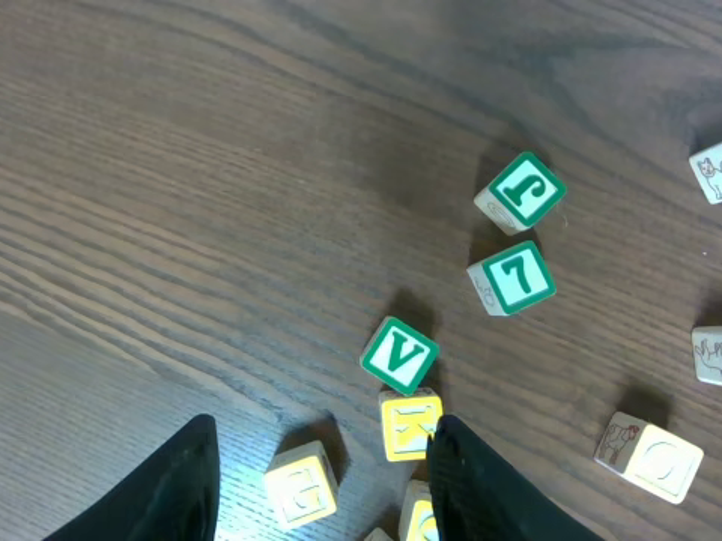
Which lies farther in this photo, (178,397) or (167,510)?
(178,397)

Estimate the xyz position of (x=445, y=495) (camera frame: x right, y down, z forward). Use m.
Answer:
(0.012, 0.032, 0.070)

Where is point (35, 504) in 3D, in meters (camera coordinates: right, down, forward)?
(-0.190, 0.137, 0.267)

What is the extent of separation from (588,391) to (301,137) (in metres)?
0.218

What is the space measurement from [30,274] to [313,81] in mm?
207

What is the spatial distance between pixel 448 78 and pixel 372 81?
45mm

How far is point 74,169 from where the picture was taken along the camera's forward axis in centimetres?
28.4

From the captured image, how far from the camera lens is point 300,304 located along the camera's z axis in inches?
11.07

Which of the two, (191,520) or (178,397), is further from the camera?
(178,397)

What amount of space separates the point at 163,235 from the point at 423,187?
0.513 ft

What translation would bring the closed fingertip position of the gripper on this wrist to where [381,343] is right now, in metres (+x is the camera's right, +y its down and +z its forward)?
(0.019, 0.003, 0.156)

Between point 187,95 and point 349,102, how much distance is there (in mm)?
99

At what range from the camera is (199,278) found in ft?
0.921

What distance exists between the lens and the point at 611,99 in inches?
11.67

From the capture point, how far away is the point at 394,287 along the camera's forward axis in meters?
0.283

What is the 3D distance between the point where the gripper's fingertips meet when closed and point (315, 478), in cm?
16.5

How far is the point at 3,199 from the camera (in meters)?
0.282

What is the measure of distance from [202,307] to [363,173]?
0.123 m

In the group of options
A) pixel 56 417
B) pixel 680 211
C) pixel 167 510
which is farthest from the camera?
pixel 680 211

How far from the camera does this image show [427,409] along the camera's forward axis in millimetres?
248

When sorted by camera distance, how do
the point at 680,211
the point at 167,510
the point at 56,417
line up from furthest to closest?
the point at 680,211 → the point at 56,417 → the point at 167,510

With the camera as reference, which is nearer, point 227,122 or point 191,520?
point 191,520

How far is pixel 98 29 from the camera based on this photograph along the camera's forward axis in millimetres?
293

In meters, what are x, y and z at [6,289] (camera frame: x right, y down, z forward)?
(-0.215, 0.011, 0.277)

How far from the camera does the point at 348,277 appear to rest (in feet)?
0.929

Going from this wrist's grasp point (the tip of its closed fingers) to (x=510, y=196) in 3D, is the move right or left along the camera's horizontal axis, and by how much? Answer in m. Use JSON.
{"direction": "right", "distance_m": 0.086}

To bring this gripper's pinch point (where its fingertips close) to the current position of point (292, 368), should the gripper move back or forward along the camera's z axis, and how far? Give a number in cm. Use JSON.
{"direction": "forward", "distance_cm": 18.3}
